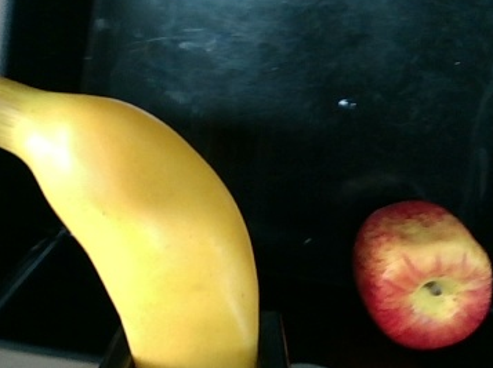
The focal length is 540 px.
Q1. If the robot was trying to centre the apple, did its aim overshoot to the right?
A1. No

Q2. From the viewpoint of someone standing in front of the camera but facing away from the lens, on which side, right or left, does the banana sit relative to the apple?
A2. Left

Q3. If you ran a tape measure from the lens to each object, which of the banana or the apple would give the larger reading?
A3. The apple

Q4. Which side of centre, left or right, is the only one the banana is present in?
A4. Left

Q5. Would it be accurate to say the banana is farther from the camera than the apple?
A5. No

